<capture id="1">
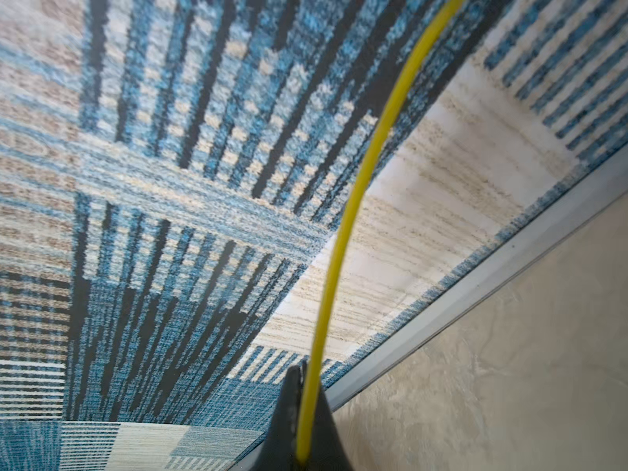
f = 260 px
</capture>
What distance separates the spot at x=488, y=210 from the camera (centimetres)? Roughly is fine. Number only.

19

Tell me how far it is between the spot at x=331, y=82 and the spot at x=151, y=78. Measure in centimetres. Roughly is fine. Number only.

8

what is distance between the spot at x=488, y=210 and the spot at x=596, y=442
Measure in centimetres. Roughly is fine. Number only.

12

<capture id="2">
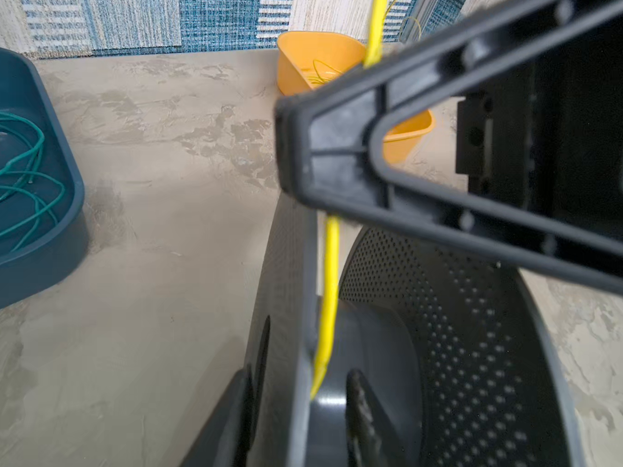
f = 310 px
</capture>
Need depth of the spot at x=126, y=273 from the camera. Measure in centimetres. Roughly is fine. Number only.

26

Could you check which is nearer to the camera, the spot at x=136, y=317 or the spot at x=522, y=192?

spot at x=522, y=192

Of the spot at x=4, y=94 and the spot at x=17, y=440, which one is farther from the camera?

spot at x=4, y=94

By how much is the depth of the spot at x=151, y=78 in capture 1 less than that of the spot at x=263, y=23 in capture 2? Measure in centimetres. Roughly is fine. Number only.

44

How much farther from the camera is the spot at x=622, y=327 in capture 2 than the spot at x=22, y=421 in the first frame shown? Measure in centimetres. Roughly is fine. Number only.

11

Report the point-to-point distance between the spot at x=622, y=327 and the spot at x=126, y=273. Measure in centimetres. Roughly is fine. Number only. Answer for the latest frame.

55

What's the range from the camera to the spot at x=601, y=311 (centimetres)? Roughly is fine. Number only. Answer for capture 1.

14

